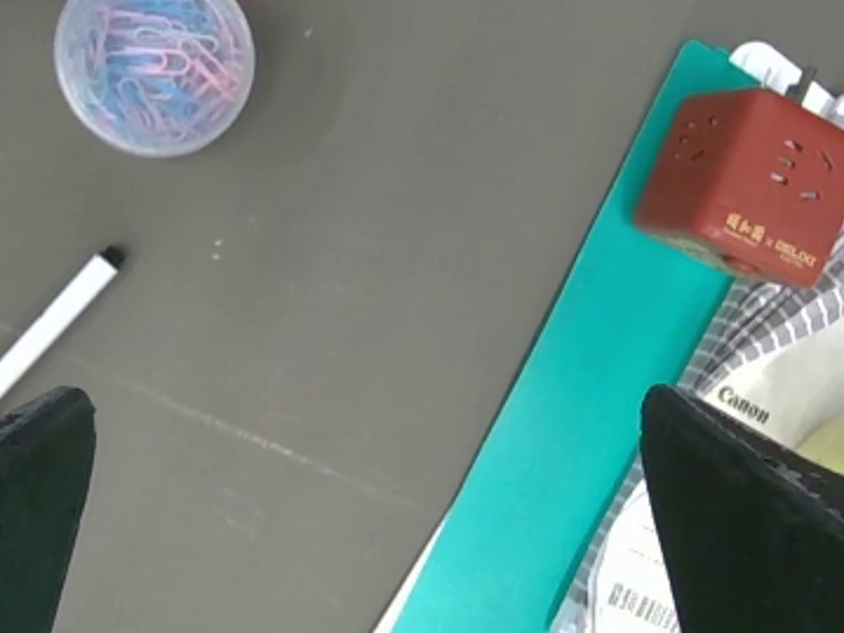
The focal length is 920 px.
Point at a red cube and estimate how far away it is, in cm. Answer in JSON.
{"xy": [753, 189], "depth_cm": 31.9}
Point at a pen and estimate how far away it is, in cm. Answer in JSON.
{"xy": [24, 354], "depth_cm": 32.0}
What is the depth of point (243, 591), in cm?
35.7
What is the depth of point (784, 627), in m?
0.097
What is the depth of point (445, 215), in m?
0.358
